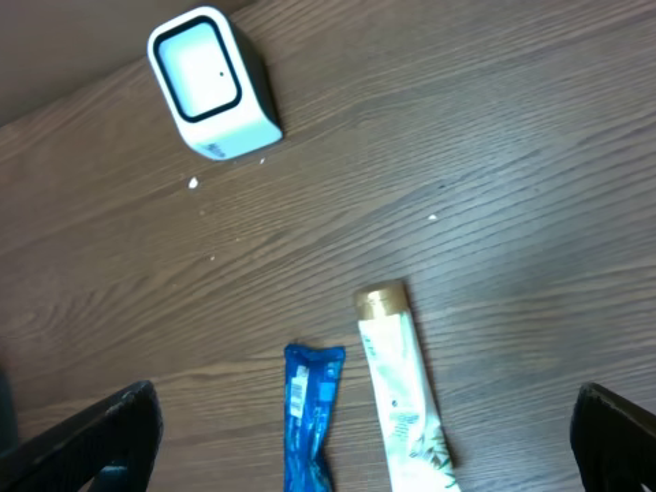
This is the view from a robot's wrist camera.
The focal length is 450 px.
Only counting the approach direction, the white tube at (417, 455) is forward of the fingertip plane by 20.5 cm.
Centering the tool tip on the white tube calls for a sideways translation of 4.6 cm to the right.
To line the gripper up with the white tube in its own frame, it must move 26.0 cm down.
